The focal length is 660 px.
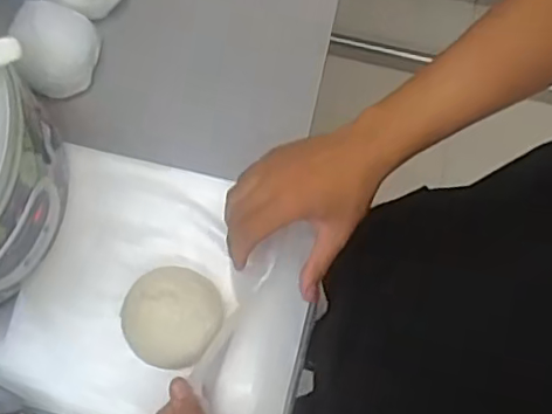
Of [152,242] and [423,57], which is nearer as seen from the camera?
[152,242]

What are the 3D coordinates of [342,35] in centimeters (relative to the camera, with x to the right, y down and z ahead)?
(14.6, -38.3, 151.1)

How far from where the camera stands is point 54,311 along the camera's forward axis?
2.010ft

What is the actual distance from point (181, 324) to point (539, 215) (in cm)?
31.4

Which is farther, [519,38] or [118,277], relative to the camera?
[118,277]

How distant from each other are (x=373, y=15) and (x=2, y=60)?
4.120 feet

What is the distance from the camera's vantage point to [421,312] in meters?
0.564

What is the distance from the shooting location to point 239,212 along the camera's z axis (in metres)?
0.585

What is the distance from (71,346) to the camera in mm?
612

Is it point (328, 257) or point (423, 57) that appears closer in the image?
point (328, 257)

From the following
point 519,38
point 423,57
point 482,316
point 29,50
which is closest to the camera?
point 519,38

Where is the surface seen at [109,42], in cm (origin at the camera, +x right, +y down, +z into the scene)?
(-18.1, -17.9, 70.9)

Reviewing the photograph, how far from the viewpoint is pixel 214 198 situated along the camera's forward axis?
0.644 meters

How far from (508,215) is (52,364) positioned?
42.7 cm

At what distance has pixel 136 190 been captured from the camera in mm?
635

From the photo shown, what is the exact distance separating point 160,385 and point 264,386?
0.098 meters

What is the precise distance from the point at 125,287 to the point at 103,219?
0.069m

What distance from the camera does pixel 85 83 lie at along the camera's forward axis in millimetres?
650

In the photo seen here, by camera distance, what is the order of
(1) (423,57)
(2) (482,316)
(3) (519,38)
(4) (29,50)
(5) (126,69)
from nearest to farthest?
(3) (519,38), (2) (482,316), (4) (29,50), (5) (126,69), (1) (423,57)

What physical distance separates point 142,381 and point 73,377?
0.065m

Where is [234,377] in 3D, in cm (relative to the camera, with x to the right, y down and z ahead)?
(-3.8, 15.5, 60.2)

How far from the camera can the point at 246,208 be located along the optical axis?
1.913 feet

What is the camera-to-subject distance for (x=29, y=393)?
1.935ft
